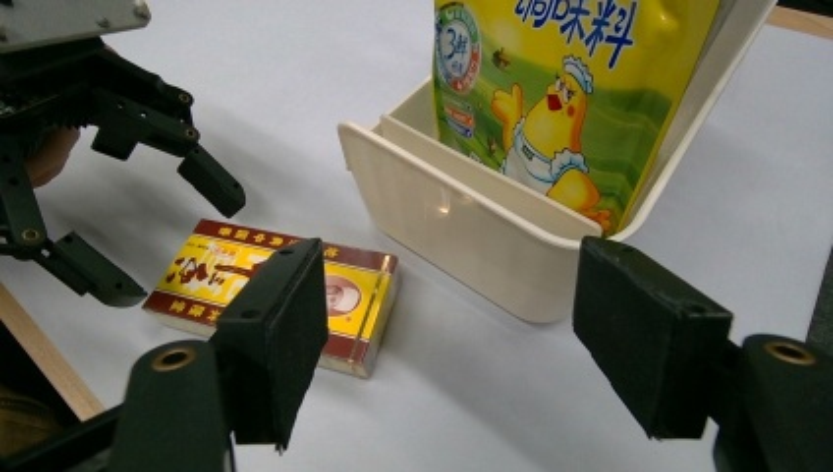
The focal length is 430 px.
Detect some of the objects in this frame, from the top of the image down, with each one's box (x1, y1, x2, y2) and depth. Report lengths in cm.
- yellow green seasoning packet: [434, 0, 719, 234], 15.9 cm
- white plastic container: [338, 0, 774, 323], 16.0 cm
- yellow and brown box: [143, 220, 399, 378], 22.9 cm

